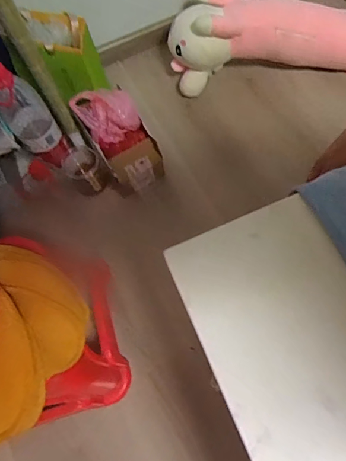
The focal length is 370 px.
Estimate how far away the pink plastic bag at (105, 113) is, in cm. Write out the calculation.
Edges: (86, 90), (122, 141)
Real span ≈ 14.2 cm
Span in pixels = sqrt((122 - 86)^2 + (141 - 90)^2) = 62 px
Distance from the camera = focal length * real span / span in pixels = 370 * 14.2 / 62 = 84.7 cm
